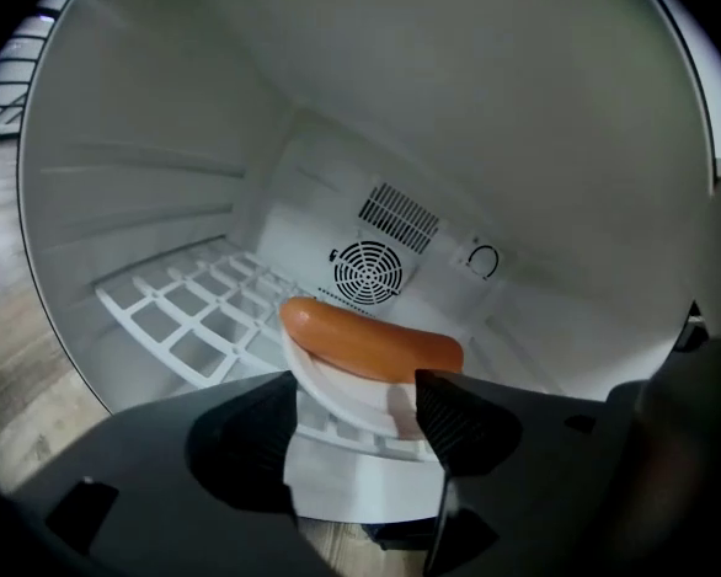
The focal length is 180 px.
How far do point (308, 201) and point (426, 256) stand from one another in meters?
0.154

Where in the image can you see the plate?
[353,386]

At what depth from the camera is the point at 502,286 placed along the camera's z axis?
0.222 metres

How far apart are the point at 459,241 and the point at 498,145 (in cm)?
11.6

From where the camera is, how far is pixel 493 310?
0.728 feet

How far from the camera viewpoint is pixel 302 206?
19.4 cm

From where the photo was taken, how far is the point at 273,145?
162 millimetres

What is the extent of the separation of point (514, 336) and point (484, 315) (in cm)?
5.9

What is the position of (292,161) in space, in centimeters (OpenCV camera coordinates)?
(-7.6, -14.3, 17.5)

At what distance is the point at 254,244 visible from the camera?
209 mm

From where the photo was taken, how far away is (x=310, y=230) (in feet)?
0.672

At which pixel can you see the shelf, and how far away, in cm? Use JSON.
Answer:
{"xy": [197, 320], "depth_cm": 9.7}

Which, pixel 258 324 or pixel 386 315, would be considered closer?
pixel 258 324

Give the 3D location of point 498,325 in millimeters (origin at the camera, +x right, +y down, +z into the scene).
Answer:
(178, 49, 205)

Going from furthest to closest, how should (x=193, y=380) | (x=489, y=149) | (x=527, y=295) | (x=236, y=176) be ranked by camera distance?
(x=527, y=295) → (x=236, y=176) → (x=489, y=149) → (x=193, y=380)

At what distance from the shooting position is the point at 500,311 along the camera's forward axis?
212mm

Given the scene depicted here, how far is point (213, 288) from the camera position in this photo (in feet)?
0.420

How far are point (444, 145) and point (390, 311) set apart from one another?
20.0 centimetres
